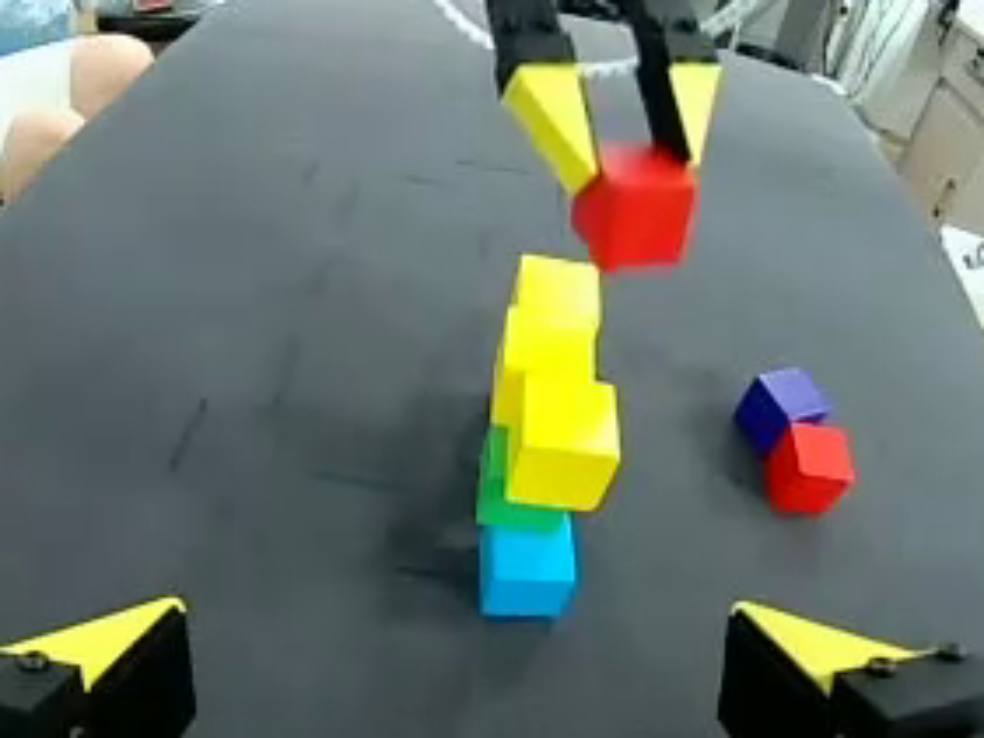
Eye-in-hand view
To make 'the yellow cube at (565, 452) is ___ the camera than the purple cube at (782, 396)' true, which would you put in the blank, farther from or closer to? closer to
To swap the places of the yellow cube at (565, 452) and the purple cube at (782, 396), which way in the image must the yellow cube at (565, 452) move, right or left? right
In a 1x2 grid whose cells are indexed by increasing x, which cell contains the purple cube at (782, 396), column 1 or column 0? column 1
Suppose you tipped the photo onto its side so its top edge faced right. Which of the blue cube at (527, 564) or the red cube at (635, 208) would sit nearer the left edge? the blue cube
